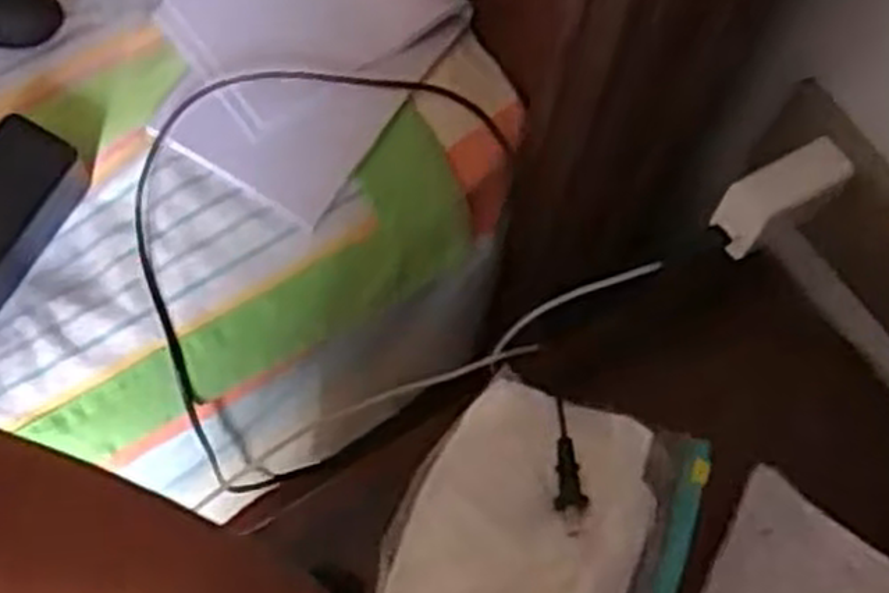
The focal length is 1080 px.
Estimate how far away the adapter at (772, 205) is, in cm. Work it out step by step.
Opposite edges: (718, 234), (840, 147)
Physical size ≈ 8.2 cm
Apparent size = √((840 - 718)² + (234 - 147)²) = 150 px
Depth = focal length · physical size / apparent size = 1080 · 8.2 / 150 = 59.0 cm
